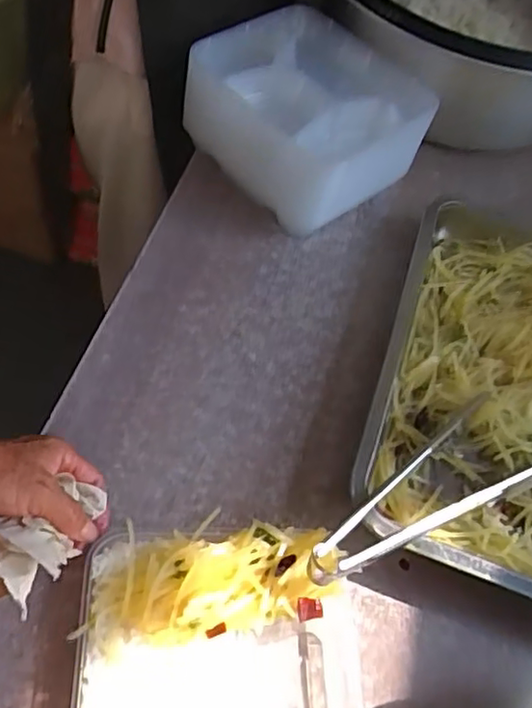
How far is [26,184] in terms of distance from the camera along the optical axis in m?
1.309

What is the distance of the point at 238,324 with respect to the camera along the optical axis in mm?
577

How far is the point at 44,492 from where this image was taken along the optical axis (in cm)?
40.3

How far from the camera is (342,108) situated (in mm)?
584

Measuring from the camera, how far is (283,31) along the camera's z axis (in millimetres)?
635

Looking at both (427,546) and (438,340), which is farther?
(438,340)

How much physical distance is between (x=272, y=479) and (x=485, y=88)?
0.433 m

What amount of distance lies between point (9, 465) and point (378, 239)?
429 millimetres

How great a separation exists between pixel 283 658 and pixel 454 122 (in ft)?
1.771

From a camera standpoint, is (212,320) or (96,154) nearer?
(212,320)

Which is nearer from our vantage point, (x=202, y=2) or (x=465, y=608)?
(x=465, y=608)

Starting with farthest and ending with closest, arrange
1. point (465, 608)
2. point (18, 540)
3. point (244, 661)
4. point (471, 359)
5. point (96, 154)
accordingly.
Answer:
point (96, 154) → point (471, 359) → point (465, 608) → point (244, 661) → point (18, 540)

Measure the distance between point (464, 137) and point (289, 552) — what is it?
0.492 m

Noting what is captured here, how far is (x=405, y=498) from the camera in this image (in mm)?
505

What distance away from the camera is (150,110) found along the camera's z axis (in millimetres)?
724

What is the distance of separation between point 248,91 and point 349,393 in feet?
1.008

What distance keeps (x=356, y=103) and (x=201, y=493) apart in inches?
14.93

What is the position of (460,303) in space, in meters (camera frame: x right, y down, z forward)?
(0.185, -0.048, 0.609)

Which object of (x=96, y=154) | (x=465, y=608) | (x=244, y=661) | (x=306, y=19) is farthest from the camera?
(x=96, y=154)

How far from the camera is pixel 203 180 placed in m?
0.680

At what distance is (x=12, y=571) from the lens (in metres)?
0.382

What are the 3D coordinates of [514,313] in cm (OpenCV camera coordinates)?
(23.8, -3.9, 61.3)

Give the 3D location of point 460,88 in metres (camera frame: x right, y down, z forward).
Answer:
(0.192, -0.263, 0.625)
